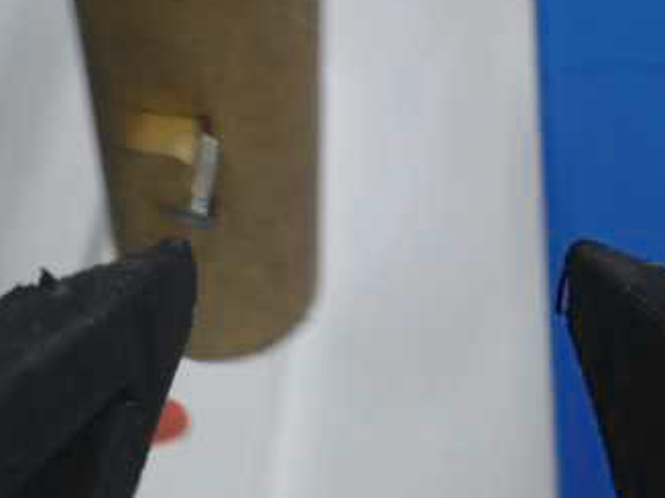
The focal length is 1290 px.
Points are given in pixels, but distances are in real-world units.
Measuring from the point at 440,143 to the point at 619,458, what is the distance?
30.7 centimetres

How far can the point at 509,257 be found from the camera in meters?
0.41

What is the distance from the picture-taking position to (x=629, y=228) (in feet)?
1.37

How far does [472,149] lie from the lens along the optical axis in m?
0.44

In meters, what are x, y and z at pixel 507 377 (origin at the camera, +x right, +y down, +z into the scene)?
(0.051, 0.038, 0.379)

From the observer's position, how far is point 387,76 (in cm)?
47.1

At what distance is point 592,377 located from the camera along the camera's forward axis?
0.16 meters

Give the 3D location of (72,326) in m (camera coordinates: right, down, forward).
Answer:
(-0.025, 0.007, 0.126)

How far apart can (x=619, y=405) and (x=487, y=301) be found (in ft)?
0.83

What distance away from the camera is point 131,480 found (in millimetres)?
148

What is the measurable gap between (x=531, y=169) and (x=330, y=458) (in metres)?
0.13

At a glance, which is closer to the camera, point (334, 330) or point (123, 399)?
point (123, 399)

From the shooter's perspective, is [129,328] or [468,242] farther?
[468,242]

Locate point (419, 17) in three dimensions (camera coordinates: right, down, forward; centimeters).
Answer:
(3.3, -8.8, 49.2)

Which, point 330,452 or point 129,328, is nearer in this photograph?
point 129,328

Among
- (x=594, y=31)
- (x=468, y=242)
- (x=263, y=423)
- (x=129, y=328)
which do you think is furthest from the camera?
(x=594, y=31)

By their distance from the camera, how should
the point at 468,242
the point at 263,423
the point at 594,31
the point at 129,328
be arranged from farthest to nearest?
1. the point at 594,31
2. the point at 468,242
3. the point at 263,423
4. the point at 129,328

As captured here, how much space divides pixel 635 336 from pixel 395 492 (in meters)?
0.23

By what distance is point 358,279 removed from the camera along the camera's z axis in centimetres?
40.8

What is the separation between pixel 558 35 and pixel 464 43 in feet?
0.12

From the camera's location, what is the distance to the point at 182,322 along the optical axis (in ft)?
0.55

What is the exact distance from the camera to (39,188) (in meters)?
0.44

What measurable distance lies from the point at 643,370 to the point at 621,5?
1.261 feet
